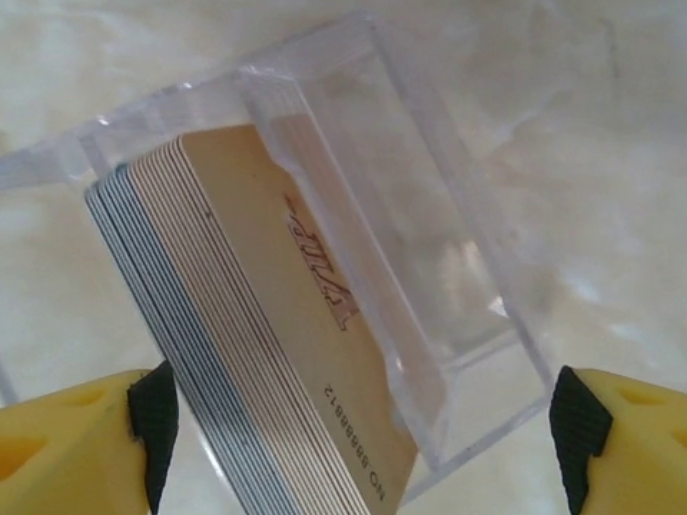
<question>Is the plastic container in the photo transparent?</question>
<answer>Yes, the plastic container is transparent.</answer>
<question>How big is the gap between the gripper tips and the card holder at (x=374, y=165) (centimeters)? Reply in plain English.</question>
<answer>Measured at the fingertips, my distance to the card holder at (x=374, y=165) is 9.2 centimeters.</answer>
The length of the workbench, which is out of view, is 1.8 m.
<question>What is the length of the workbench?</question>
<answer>The length of the workbench is 1.8 m.</answer>
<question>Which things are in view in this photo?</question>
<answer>A stack of cards, a clear plastic box, a pale mottled surface and two yellow gripper fingers with black tips are in view.</answer>
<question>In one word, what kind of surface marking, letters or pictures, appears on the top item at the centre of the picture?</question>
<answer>Letters</answer>
